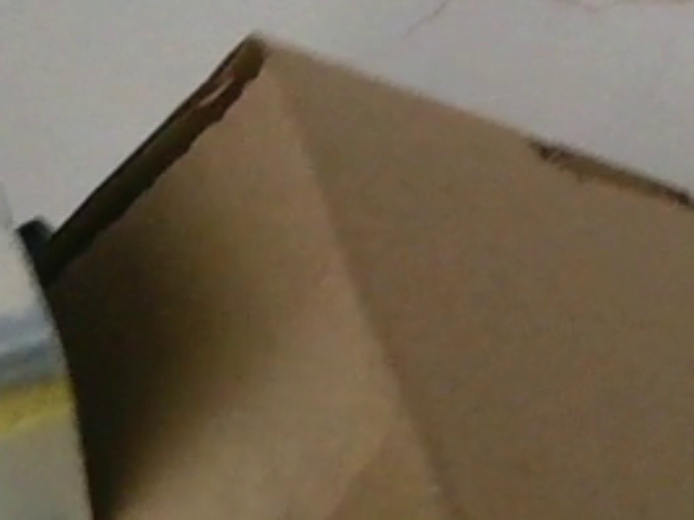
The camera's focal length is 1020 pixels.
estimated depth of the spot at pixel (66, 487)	105 mm
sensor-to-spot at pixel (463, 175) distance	126 mm
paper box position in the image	(549, 362)
